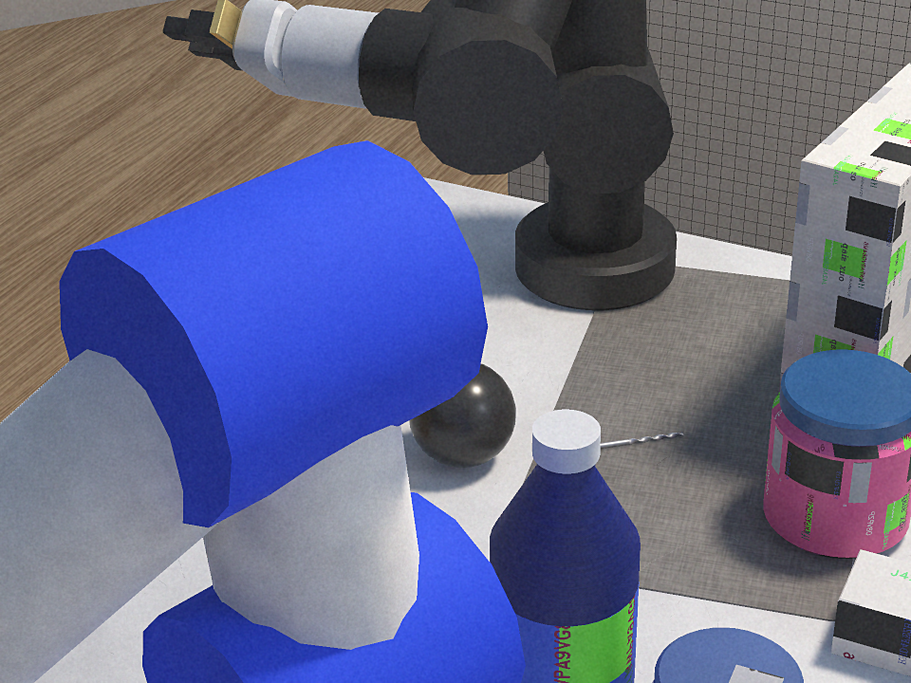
Find the distance between point (720,508) and the camera.

1.024 m.

If you stretched a string from the jar at pixel (841,454) straight to the bottle at pixel (569,560), how long would it be?

0.252 m.

Nearer to camera: the jar at pixel (841,454), or point (315,572)?

Point (315,572).

How much further from the lens than the bottle at pixel (569,560) is the ball at pixel (469,422)?

0.275 m.

